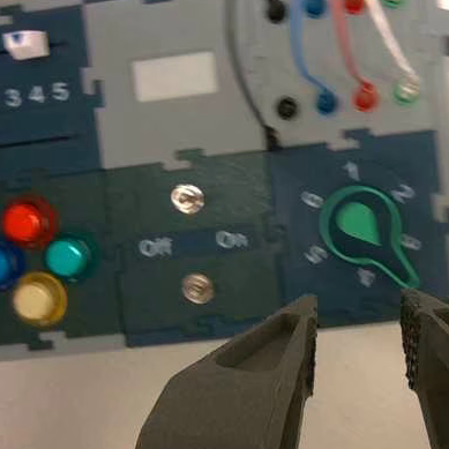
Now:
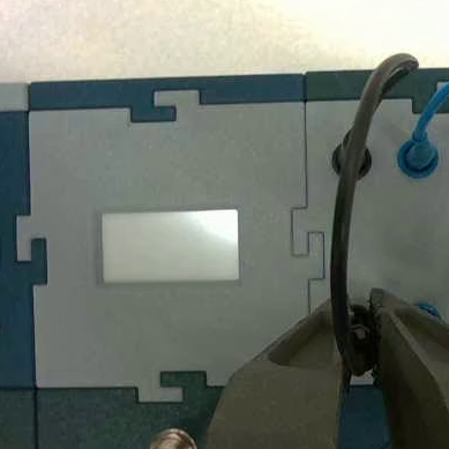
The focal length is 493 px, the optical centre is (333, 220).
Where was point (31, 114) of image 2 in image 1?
[85, 6]
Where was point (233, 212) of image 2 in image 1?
[210, 52]
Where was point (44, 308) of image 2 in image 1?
[105, 121]
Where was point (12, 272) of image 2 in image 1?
[83, 102]
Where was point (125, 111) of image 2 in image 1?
out of view
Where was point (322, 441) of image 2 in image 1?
on the gripper
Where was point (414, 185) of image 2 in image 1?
[315, 23]
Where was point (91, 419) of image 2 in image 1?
[138, 184]
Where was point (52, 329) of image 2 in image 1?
[110, 133]
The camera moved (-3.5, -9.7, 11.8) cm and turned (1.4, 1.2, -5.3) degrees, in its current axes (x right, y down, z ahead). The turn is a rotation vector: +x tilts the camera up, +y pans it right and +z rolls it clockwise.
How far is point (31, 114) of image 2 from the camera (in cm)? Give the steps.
Match in image 1: (85, 6)
Lens distortion: small
Corrected for the turn = (85, 6) rotated by (-1.4, -1.2, 5.3) degrees = (95, -4)
Parallax in y = -4 - 114 = -118 px
Pixels from centre = -4 - 220 = -224 px
Depth = (focal length · move down - pixels from centre · move ahead) / parallax = (493 · (-9.7) - (-224) · 11.8) / (-118) = (-4782.1 - (-2643.2)) / (-118) = -2138.9 / (-118) = 18.1 cm
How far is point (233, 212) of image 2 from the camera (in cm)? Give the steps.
Match in image 1: (210, 52)
Lens distortion: small
Corrected for the turn = (210, 52) rotated by (-1.4, -1.2, 5.3) degrees = (216, 53)
Parallax in y = 53 - 212 = -159 px
Pixels from centre = 53 - 220 = -167 px
Depth = (focal length · move down - pixels from centre · move ahead) / parallax = (493 · (-9.7) - (-167) · 11.8) / (-159) = (-4782.1 - (-1970.6)) / (-159) = -2811.5 / (-159) = 17.7 cm
